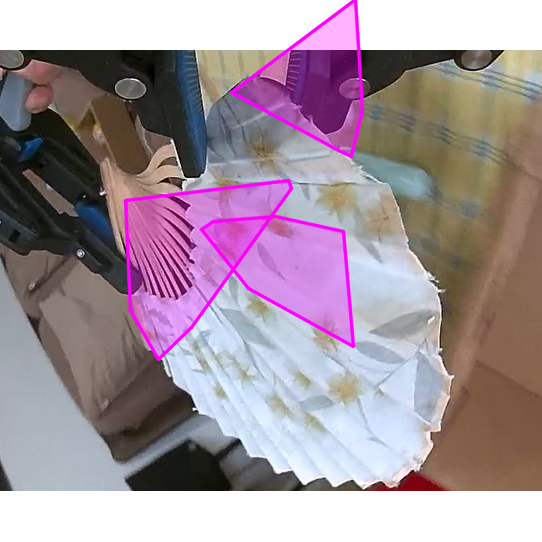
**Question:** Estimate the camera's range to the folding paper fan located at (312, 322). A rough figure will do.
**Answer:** 0.13 meters

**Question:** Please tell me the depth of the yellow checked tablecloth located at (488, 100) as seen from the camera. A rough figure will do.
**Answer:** 0.21 meters

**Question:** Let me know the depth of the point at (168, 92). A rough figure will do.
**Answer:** 0.08 meters

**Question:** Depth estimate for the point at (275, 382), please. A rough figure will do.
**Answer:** 0.17 meters

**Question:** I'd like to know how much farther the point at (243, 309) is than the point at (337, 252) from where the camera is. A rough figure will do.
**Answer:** 0.05 meters

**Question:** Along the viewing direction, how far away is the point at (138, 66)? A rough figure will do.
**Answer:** 0.07 meters

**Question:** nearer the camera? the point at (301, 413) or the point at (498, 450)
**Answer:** The point at (301, 413)

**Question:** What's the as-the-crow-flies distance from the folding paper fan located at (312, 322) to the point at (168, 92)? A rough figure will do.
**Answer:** 0.08 meters

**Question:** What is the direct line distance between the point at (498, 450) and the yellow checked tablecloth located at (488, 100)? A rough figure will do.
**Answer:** 0.25 meters

